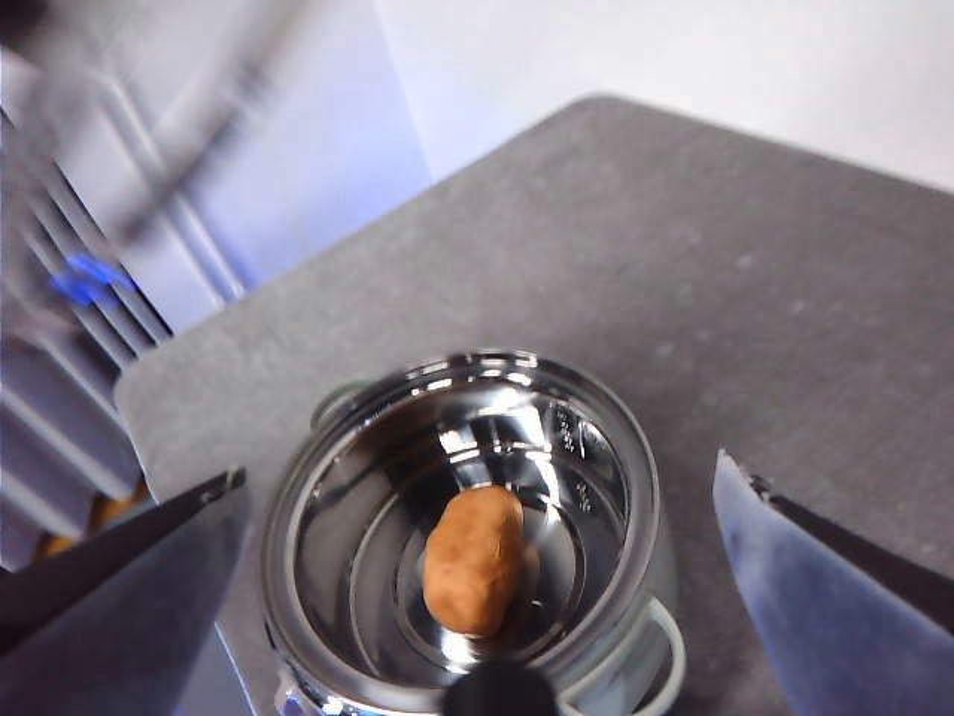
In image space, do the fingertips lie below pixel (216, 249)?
Yes.
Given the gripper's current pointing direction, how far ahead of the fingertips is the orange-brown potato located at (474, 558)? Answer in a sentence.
The along-axis distance from the fingertips to the orange-brown potato located at (474, 558) works out to 8.4 inches.
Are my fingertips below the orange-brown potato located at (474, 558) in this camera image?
No.
